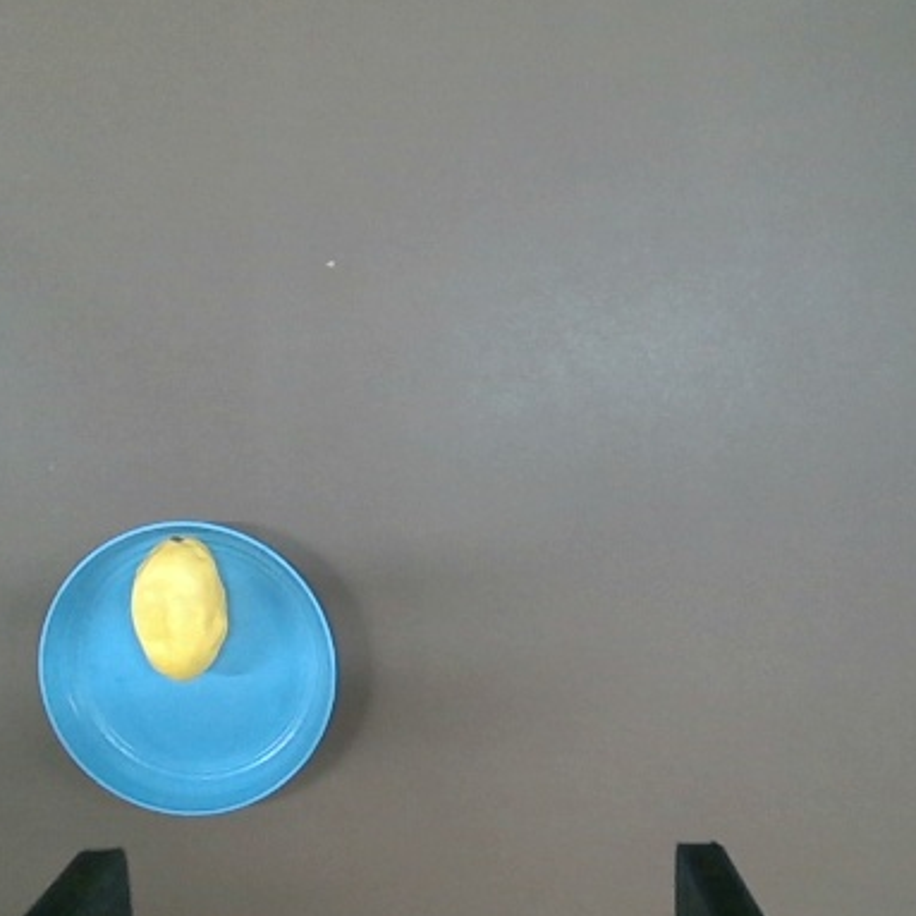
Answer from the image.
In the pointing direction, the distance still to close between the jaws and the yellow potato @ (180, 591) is 40.1 centimetres.
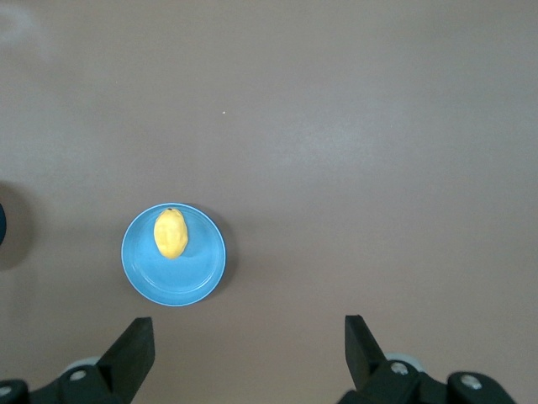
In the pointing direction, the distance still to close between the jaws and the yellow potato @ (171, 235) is 40.1 centimetres.
